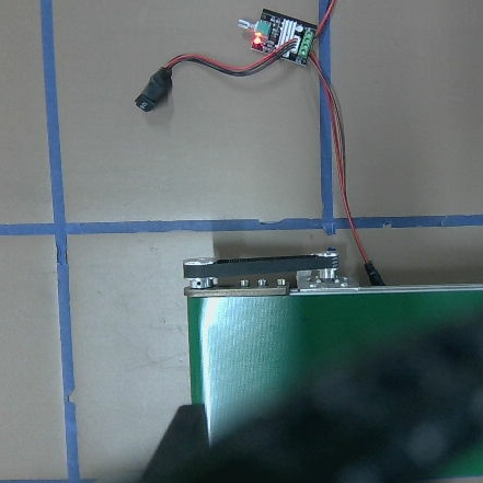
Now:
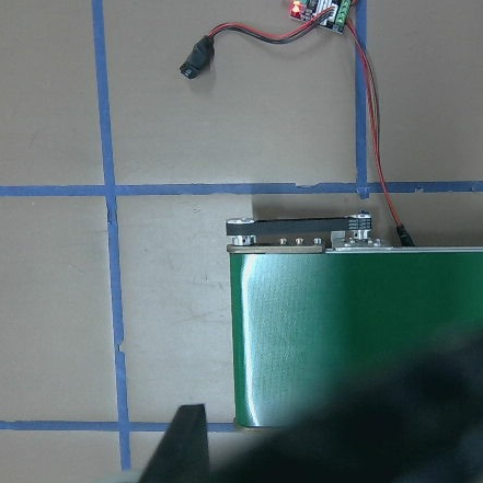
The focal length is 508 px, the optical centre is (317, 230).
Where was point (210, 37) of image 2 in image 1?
[168, 69]
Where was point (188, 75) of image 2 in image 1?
[144, 107]
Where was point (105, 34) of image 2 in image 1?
[56, 65]
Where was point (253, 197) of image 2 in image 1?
[214, 235]
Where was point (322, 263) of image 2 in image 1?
[286, 305]
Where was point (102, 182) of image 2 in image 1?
[51, 220]
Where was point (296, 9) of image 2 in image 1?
[257, 40]
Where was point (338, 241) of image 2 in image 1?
[304, 280]
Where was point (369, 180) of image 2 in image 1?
[335, 215]
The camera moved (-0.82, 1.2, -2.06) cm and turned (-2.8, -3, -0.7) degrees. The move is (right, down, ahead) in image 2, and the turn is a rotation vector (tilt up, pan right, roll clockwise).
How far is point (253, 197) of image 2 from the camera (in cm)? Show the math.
In image 1: (214, 235)
Lens distortion: small
With the camera's turn undone = (214, 235) rotated by (2.8, 3, 0.7) degrees = (241, 209)
Parallax in x = 241 − 253 = -12 px
Pixels from centre = 241 − 317 = -76 px
Depth = (focal length × move right − pixels from centre × move ahead) / parallax = (508 × (-0.82) − (-76) × (-2.06)) / (-12) = (-416.56 − 156.56) / (-12) = -573.12 / (-12) = 47.8 cm
